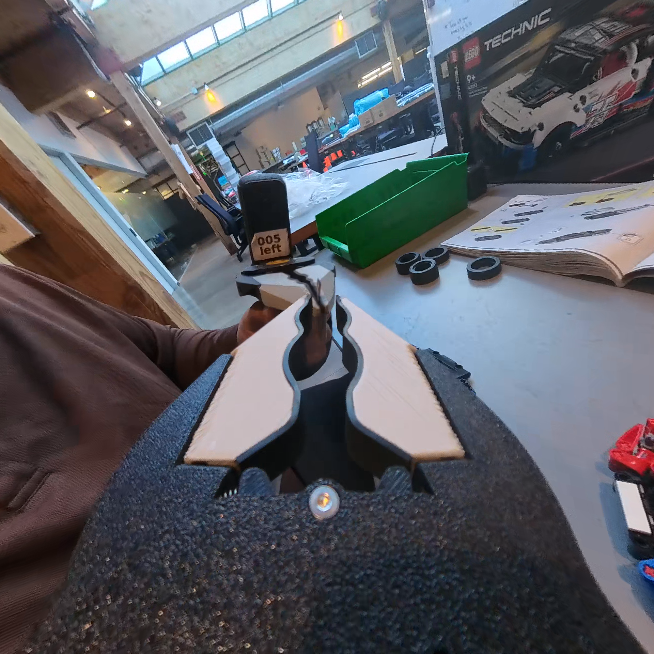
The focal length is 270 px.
Report the depth value at the surface at column 562, row 49. A rough figure will do.
=> 16 inches
Which is further off, the surface at column 310, row 151 or the surface at column 612, row 126?
=> the surface at column 310, row 151
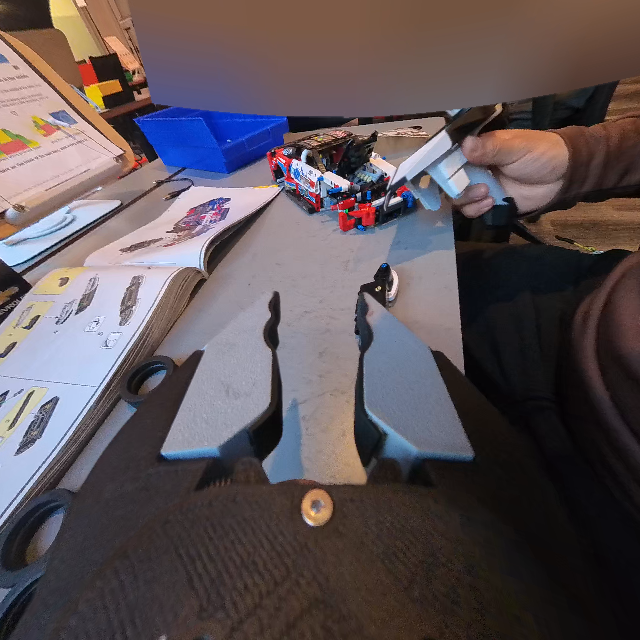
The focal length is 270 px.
Report the depth value at the surface at column 88, row 206. A rough figure will do.
=> 22 inches
Which is further off, the surface at column 67, row 475 or the surface at column 579, row 254?
=> the surface at column 579, row 254
